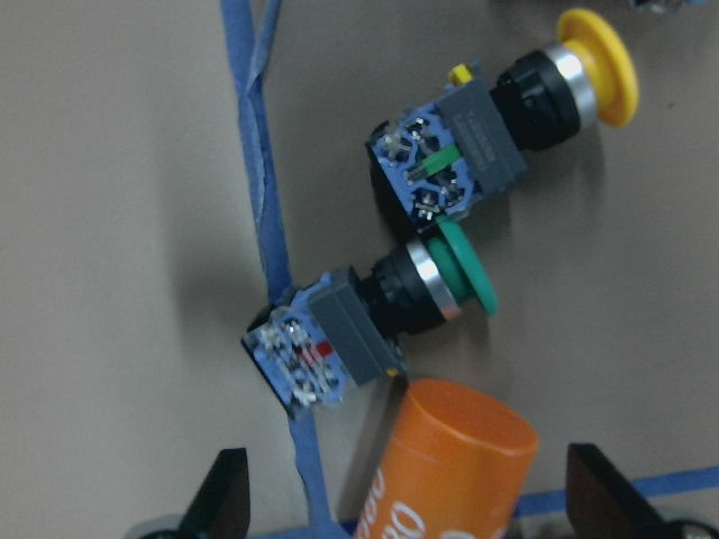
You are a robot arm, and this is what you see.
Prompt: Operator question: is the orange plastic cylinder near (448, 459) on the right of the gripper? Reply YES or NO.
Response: YES

